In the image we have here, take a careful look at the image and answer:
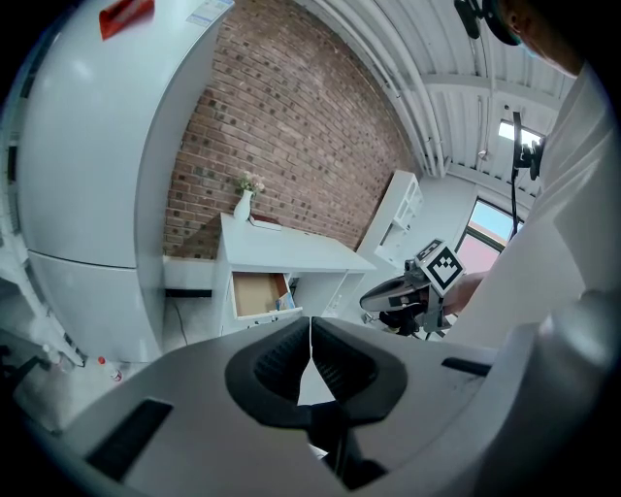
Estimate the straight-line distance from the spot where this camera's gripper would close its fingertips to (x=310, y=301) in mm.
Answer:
1464

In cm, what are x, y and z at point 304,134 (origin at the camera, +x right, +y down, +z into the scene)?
(-8.1, -94.6, 103.6)

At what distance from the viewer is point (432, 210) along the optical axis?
271.5 cm

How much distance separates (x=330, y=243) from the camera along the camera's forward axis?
5.222ft

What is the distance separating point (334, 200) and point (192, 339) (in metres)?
1.838

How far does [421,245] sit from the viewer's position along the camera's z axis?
2772 mm

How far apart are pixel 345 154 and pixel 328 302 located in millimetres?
1517

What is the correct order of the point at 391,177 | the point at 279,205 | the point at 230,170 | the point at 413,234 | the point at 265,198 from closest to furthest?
the point at 230,170
the point at 265,198
the point at 279,205
the point at 391,177
the point at 413,234

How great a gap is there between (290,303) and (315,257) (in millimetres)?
384

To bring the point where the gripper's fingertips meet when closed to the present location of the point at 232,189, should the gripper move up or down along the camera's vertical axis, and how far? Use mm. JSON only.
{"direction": "up", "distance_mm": 482}

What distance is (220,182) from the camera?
880mm

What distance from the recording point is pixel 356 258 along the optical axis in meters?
1.485

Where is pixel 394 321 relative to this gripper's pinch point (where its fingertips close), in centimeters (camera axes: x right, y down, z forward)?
(16.2, 10.3, 15.7)

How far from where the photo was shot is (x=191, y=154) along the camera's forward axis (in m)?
0.678

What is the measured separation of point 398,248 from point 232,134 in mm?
3263

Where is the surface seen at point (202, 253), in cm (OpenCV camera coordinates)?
(-92.5, 4.9, 104.0)

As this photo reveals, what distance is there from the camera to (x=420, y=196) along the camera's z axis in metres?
2.404

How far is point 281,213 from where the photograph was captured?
130.0 centimetres

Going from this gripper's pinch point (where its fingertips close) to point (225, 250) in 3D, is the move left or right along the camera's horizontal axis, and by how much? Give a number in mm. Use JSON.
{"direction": "left", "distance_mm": 400}

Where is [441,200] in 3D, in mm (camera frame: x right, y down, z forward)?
(2884, -1073, 2590)

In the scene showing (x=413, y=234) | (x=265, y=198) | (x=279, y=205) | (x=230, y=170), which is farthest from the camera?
(x=413, y=234)

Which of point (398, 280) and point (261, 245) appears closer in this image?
point (398, 280)

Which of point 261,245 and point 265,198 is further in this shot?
point 265,198

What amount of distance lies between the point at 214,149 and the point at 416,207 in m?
3.237

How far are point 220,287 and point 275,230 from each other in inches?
23.01

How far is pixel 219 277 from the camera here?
79.8 centimetres
